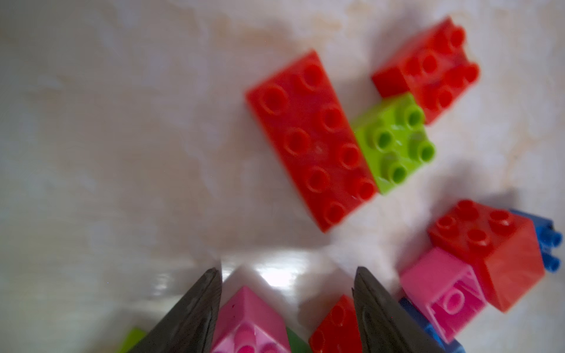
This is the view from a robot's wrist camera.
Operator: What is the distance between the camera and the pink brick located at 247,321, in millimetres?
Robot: 84 mm
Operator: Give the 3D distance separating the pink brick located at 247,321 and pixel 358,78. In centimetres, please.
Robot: 11.6 cm
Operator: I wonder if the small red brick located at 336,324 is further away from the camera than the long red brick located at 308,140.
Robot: yes
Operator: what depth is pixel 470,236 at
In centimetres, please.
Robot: 10.7 cm
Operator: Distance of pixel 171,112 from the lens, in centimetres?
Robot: 8.1 cm
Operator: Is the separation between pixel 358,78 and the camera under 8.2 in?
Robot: yes
